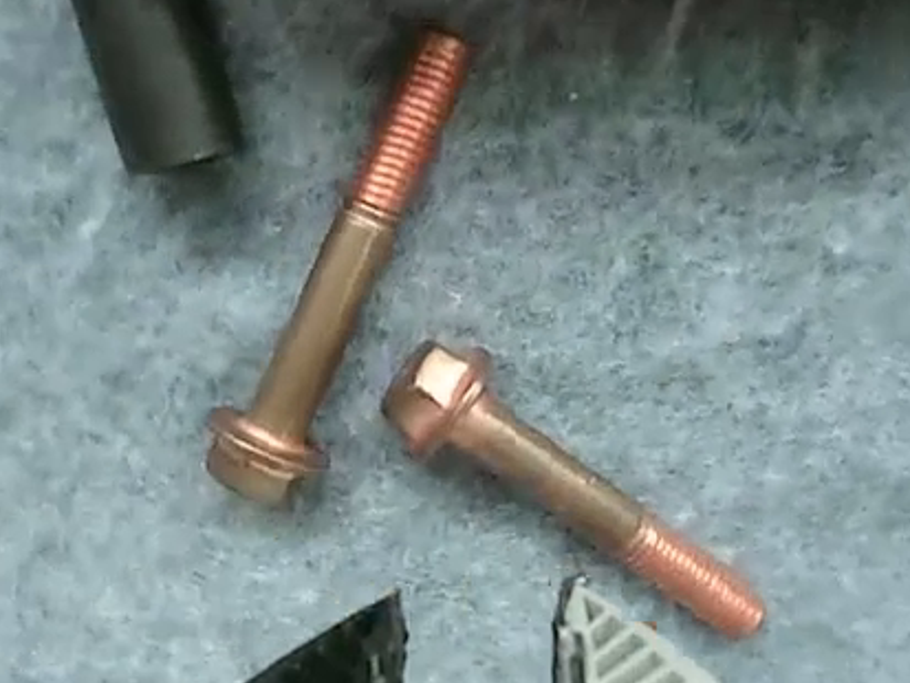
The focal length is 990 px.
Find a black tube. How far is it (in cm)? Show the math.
Pixel: (150, 58)
Edges: (94, 69), (218, 30)
Span in pixels = sqrt((218 - 94)^2 + (69 - 30)^2) = 130 px
True span: about 1.8 cm
Depth = focal length * true span / span in pixels = 990 * 1.8 / 130 = 13.7 cm
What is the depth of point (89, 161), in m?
0.152
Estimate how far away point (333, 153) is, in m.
0.152
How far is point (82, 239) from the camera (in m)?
0.155
